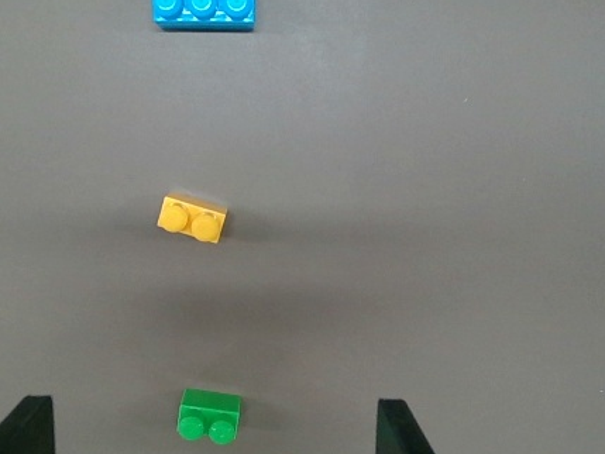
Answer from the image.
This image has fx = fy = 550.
### How far back from the lens is the spot at pixel x=289, y=299 (cm)?
about 59.4 centimetres

### How far does the camera sit from the spot at pixel x=492, y=100 (cm)?
about 57.2 centimetres

### How far away does the spot at pixel x=188, y=303 sit from the point where this was shot (cm)?
about 58.5 centimetres

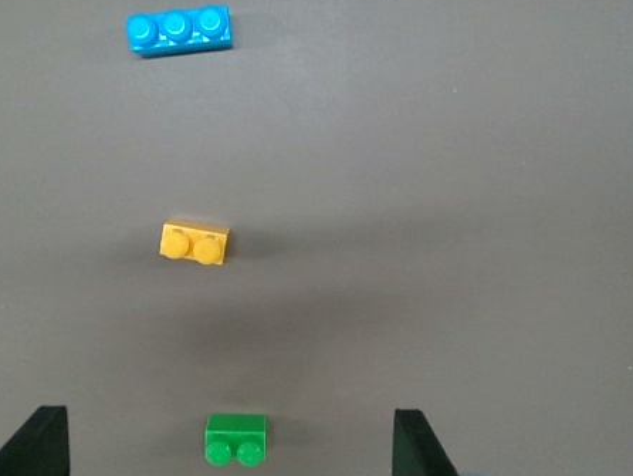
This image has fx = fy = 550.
### How far back from the lens is the spot at pixel x=473, y=398 (cm)?
about 62.7 centimetres

### How far does the camera sit from the spot at pixel x=524, y=63 (cm)?
about 56.4 centimetres

### How far away does the spot at pixel x=483, y=144 sit from the point where this was shot (cm)?
about 57.5 centimetres

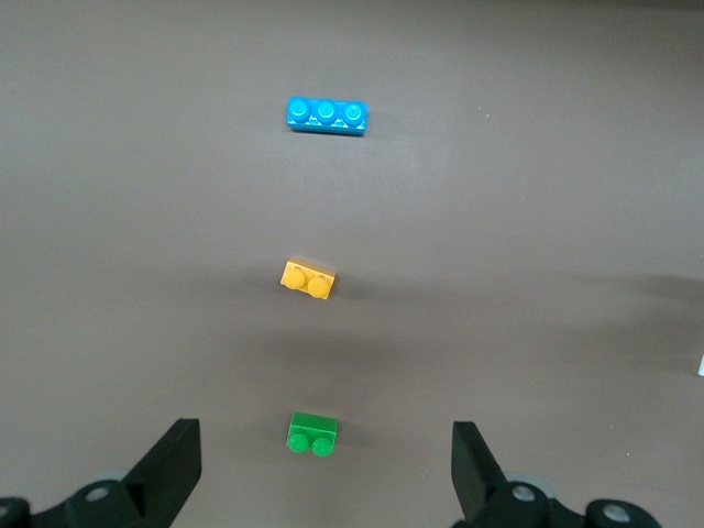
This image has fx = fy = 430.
### How far back from the lens is the spot at pixel x=525, y=92 (cm)?
about 54.6 centimetres

### How far does the camera sit from the spot at pixel x=83, y=447 (cm)?
about 60.1 centimetres

### How far away does the spot at pixel x=210, y=282 sit from the point where this was shot (cm)?
about 57.1 centimetres

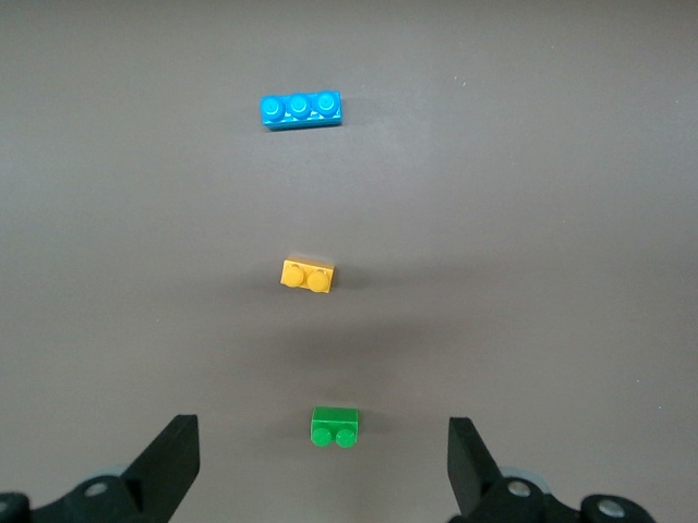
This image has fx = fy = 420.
### How far back from the lens is the spot at pixel x=472, y=214 (cm)?
about 55.8 centimetres

### How far does the camera sit from the spot at pixel x=292, y=116 (cm)?
about 50.0 centimetres

### How far away does the spot at pixel x=288, y=385 sit from the point where this was shot (cm)?
about 59.7 centimetres

